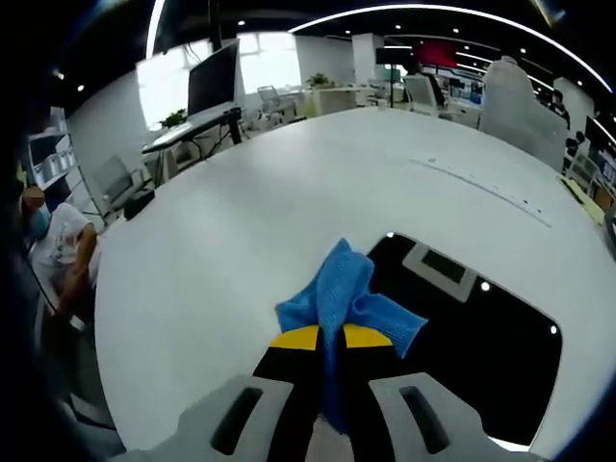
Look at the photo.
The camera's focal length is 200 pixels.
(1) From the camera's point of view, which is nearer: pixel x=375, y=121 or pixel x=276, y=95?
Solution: Pixel x=375, y=121
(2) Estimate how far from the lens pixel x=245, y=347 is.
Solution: 0.4ft
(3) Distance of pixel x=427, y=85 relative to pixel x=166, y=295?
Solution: 6.7ft
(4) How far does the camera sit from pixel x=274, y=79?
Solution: 12.0ft
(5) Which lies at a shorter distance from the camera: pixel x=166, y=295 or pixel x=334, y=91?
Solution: Pixel x=166, y=295
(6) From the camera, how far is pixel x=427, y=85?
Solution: 4.0ft
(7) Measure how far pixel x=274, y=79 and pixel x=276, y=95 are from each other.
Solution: 3.8ft
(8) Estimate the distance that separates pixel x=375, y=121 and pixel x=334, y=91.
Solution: 10.8ft
